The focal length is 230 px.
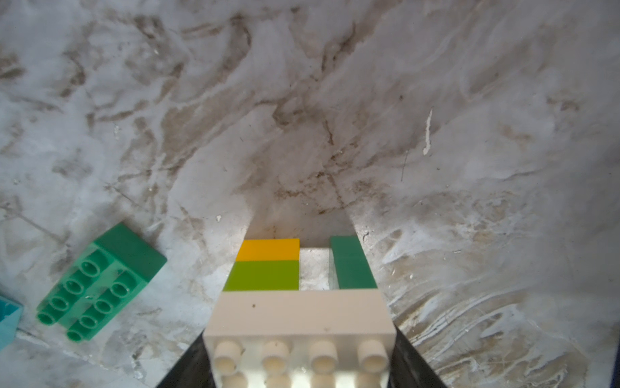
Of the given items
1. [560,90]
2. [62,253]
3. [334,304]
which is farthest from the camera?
[62,253]

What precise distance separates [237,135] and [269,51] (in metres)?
0.036

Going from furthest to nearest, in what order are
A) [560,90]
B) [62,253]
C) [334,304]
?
1. [62,253]
2. [560,90]
3. [334,304]

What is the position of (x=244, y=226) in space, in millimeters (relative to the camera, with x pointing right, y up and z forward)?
(-36, -17, 122)

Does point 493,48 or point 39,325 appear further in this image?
point 39,325

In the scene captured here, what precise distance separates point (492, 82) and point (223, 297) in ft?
0.450

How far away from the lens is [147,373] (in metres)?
0.163

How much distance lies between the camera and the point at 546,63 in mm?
100

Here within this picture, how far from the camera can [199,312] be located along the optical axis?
0.142 m

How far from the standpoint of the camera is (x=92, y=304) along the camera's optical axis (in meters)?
0.115

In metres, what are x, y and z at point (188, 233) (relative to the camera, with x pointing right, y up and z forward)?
(-0.067, -0.021, 0.123)

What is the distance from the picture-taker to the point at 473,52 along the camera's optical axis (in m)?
0.098

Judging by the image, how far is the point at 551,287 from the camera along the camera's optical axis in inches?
5.54

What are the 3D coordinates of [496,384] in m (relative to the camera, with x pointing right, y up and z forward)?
(0.141, -0.135, 0.172)

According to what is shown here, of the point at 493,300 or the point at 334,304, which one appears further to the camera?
the point at 493,300

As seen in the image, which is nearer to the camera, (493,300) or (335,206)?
(335,206)

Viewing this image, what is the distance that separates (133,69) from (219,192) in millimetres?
60

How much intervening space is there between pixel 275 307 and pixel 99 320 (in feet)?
0.359

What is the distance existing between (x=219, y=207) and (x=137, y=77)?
6.3 centimetres

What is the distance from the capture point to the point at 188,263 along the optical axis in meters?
0.129

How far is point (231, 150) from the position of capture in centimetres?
10.8

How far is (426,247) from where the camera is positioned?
5.08 inches
